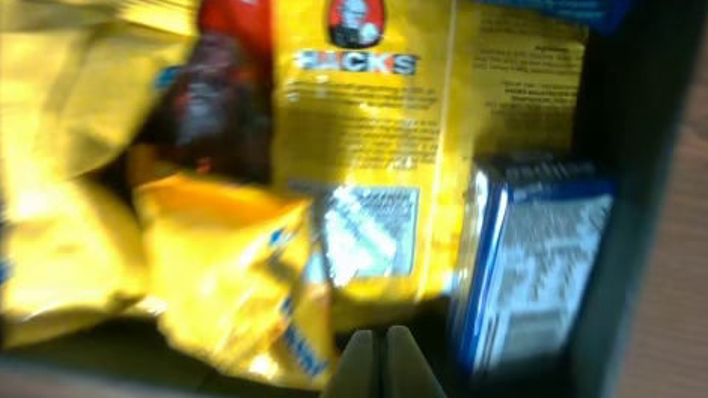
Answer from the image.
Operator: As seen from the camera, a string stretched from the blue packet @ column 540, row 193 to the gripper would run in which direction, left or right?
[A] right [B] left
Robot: [B] left
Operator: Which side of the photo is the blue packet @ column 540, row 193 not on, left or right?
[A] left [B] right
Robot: [A] left
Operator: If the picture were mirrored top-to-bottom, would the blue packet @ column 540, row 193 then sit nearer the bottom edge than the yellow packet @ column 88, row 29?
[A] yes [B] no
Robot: [B] no
